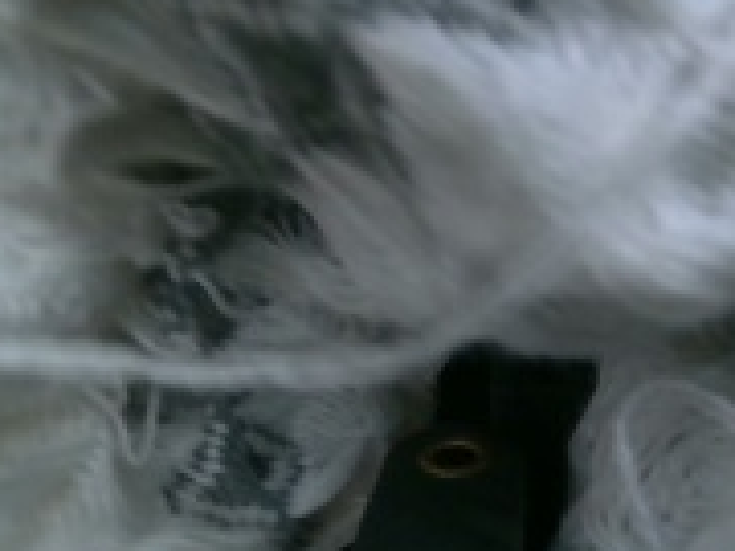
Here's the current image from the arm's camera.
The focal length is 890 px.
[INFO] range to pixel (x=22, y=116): 6.7 cm.
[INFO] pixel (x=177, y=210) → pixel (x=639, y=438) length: 3.9 cm.
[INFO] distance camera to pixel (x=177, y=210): 7.3 cm.
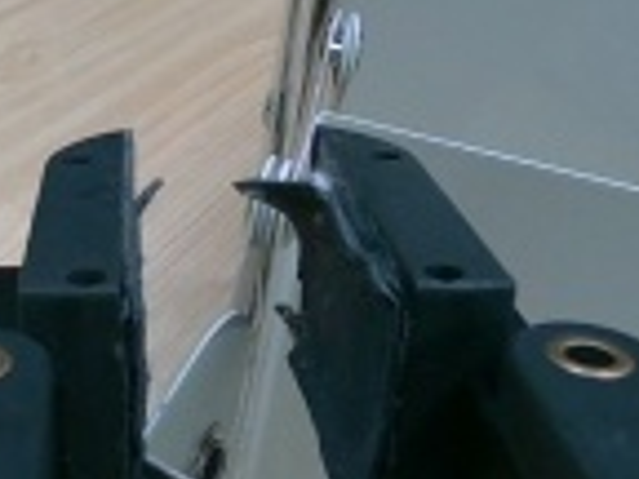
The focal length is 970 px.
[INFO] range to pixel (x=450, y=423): 8.8 cm.
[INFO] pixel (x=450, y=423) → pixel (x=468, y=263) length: 1.4 cm.
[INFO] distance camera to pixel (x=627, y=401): 7.5 cm.
